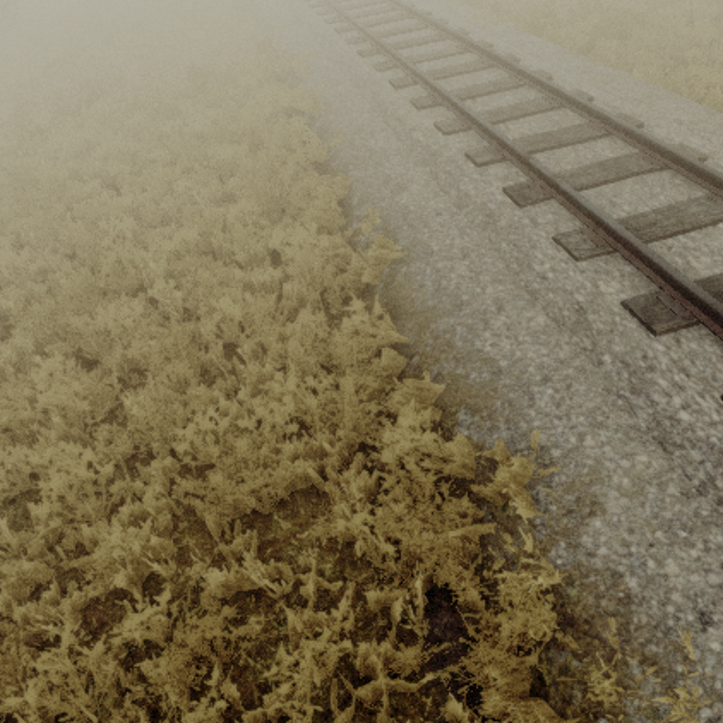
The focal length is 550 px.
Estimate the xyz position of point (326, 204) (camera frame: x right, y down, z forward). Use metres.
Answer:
(-0.50, -2.26, 7.67)

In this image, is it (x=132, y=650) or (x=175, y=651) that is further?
(x=132, y=650)

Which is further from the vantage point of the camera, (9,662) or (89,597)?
(89,597)

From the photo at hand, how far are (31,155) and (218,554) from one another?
10486 millimetres

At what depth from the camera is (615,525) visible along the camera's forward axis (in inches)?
149

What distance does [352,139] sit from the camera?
8.92 m

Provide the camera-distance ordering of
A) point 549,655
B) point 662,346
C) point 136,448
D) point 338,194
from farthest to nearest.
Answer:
1. point 338,194
2. point 136,448
3. point 662,346
4. point 549,655

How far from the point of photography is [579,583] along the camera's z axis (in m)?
3.68

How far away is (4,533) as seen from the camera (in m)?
4.93

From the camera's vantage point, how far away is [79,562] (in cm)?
435

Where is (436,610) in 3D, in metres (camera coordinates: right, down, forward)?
(0.53, 1.77, 4.08)

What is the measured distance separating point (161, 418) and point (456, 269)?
3430mm

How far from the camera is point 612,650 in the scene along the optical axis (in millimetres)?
3404

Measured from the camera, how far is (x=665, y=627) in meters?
3.34

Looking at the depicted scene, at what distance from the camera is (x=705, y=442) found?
4.01 metres

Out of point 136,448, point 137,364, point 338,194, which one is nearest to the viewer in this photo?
point 136,448

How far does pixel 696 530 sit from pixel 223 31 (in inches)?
727

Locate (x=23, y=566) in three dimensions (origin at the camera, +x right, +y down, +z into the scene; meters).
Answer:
(-2.73, 1.63, 4.52)

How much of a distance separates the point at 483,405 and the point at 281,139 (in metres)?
6.77

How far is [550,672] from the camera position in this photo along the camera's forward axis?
11.7 ft

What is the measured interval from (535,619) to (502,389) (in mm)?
1864

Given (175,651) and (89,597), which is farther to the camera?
(89,597)

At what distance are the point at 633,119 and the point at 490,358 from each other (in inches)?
201
